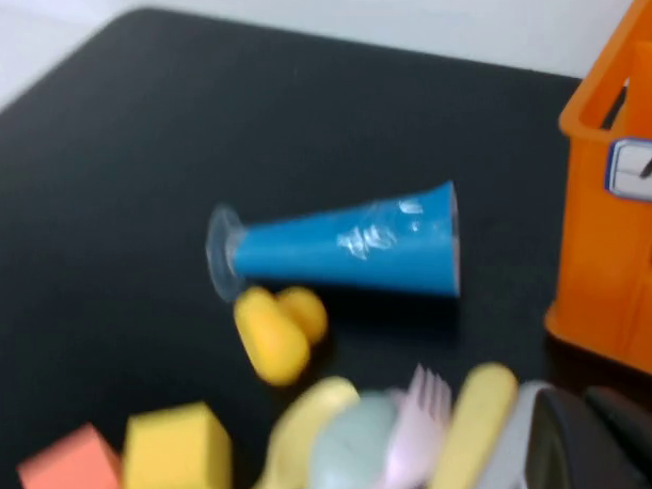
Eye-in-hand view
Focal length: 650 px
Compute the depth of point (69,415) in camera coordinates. 345 millimetres
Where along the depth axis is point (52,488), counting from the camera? 290 millimetres
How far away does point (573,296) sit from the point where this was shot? 297 millimetres
